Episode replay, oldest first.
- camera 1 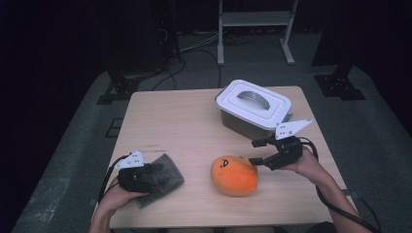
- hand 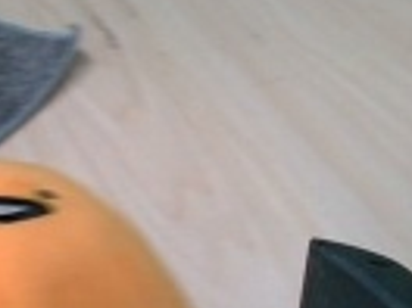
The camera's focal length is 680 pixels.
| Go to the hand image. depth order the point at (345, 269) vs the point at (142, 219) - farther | The point at (142, 219) |
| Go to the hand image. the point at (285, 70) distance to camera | 412 mm |
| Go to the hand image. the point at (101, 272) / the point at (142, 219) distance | 144 mm |
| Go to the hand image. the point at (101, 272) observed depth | 169 mm |
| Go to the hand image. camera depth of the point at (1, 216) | 168 mm |
